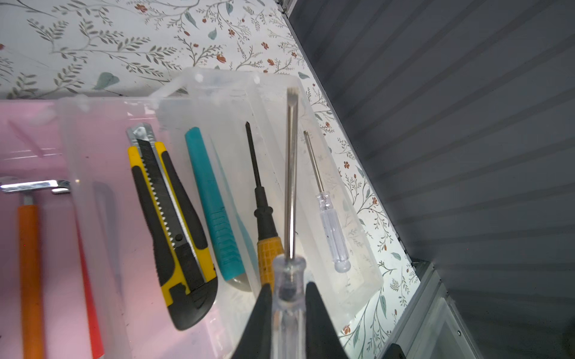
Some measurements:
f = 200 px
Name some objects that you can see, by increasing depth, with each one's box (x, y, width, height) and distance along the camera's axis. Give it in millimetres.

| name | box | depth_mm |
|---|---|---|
| yellow black utility knife | [127, 123, 91, 207] | 153 |
| yellow black screwdriver | [245, 122, 39, 167] | 154 |

